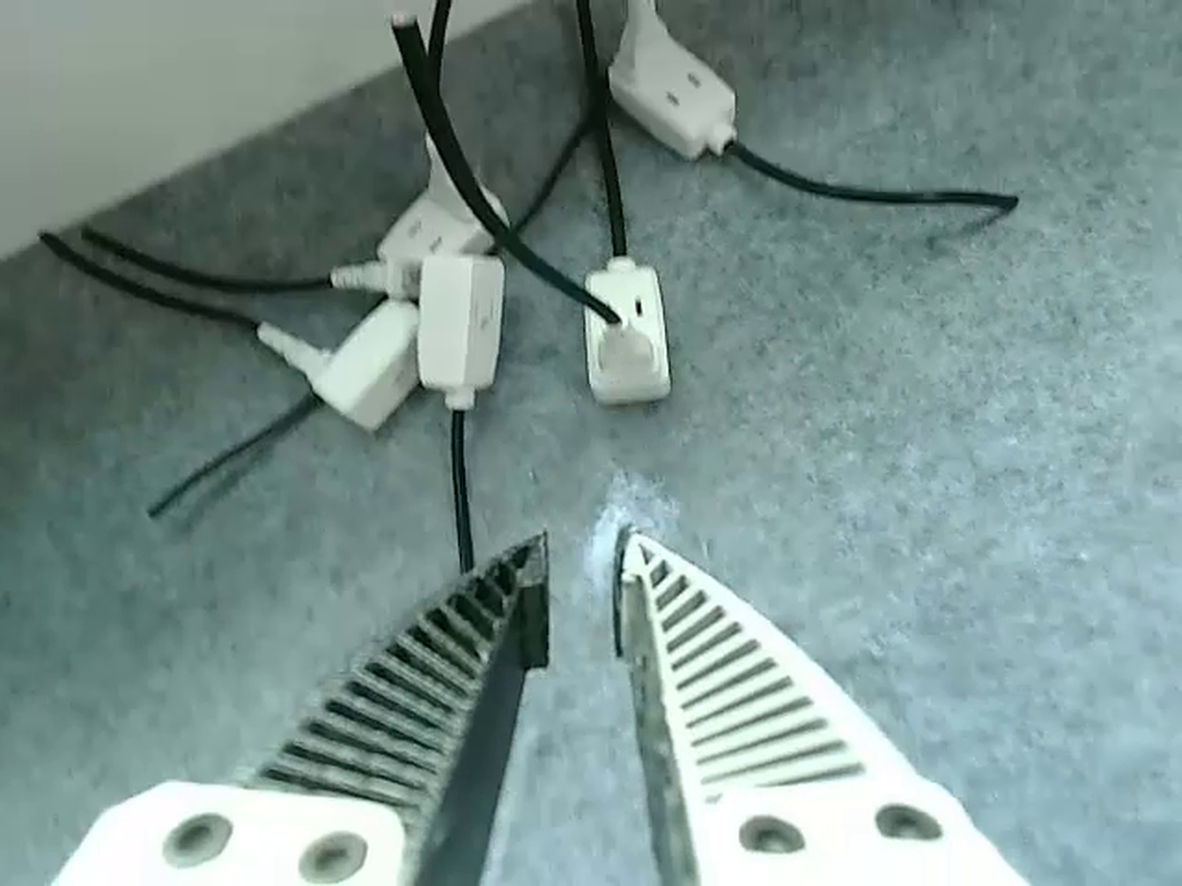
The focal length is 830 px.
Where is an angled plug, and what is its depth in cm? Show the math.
Position in the image: (462, 287)
Opposite edges: (457, 409), (462, 257)
Apparent span = √((462 − 457)² + (409 − 257)²) = 152 px
Real span ≈ 5.6 cm
Depth = focal length × real span ÷ apparent span = 830 × 5.6 ÷ 152 = 30.6 cm
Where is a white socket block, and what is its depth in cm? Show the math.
Position in the image: (630, 351)
Opposite edges: (620, 258), (631, 402)
Apparent span = √((631 − 620)² + (402 − 258)²) = 144 px
Real span ≈ 5.7 cm
Depth = focal length × real span ÷ apparent span = 830 × 5.7 ÷ 144 = 32.9 cm
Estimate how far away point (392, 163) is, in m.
0.366
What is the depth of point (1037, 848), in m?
0.273
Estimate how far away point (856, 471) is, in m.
0.307
